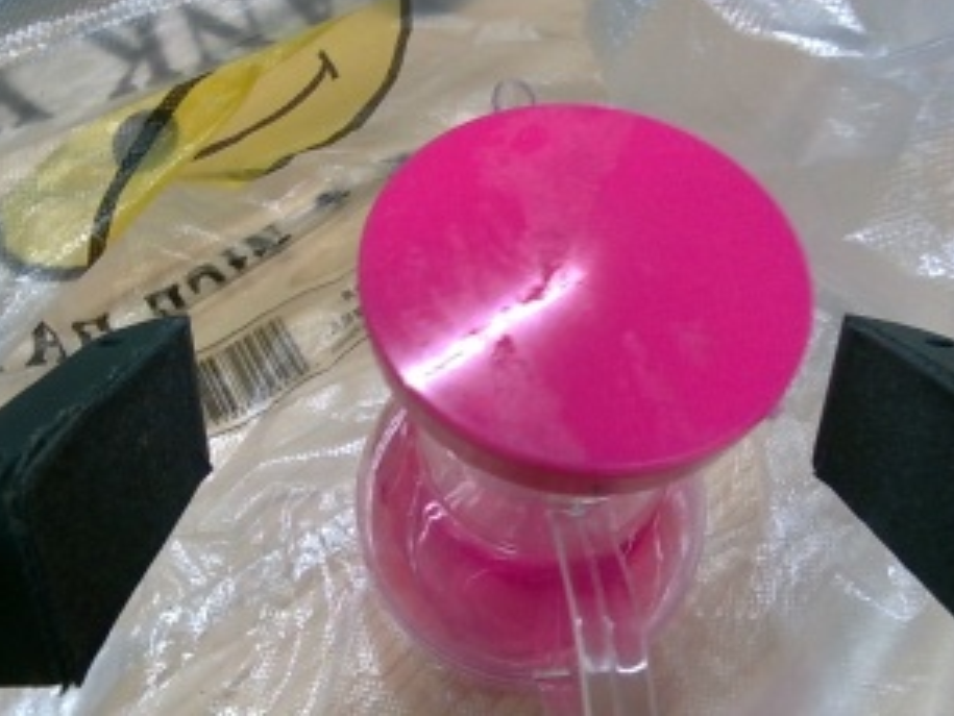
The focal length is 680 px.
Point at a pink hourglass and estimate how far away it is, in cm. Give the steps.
Pixel: (589, 298)
Endpoints: (363, 312), (709, 458)
Apparent span = √((709 − 363)² + (458 − 312)²) = 376 px
Real span ≈ 3.2 cm
Distance = focal length × real span / apparent span = 680 × 3.2 / 376 = 5.8 cm
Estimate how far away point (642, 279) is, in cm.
6.3
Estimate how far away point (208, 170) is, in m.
0.197
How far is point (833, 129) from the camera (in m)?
0.109
